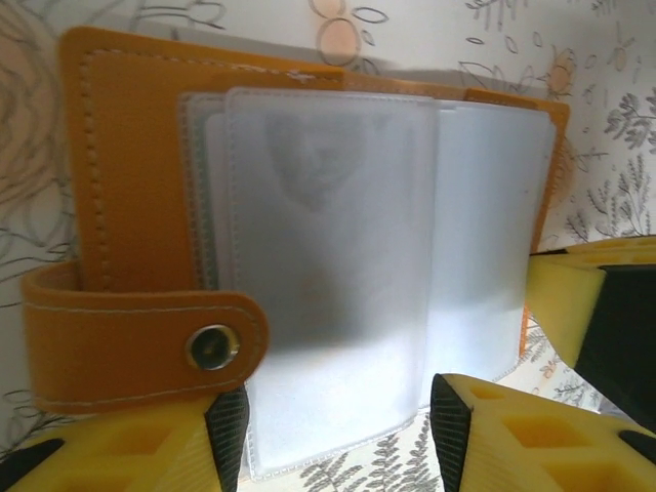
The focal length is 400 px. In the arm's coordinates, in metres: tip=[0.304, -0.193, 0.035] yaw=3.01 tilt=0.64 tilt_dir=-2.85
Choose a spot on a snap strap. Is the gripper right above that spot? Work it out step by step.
Snap strap: pixel (134, 350)
Spot straight below the gripper: (319, 376)
Error right in the image ≈ -0.041 m
Error up in the image ≈ 0.022 m
Image right, in the arm's axes = (cos(yaw), sin(yaw)) = (cos(3.01), sin(3.01)) = (-0.991, 0.131)
Image up, in the arm's axes = (-sin(yaw), cos(yaw)) = (-0.131, -0.991)
Move = error right * image right + error up * image up = -0.041 * (-0.991, 0.131) + 0.022 * (-0.131, -0.991) = (0.038, -0.027) m
Goal = tip + move = (0.304, -0.193) + (0.038, -0.027) = (0.342, -0.220) m
Length of the move = sqrt(0.038^2 + (-0.027)^2) = 0.047 m
Lined up (within 0.02 m)? 0.047 >= 0.02, so no
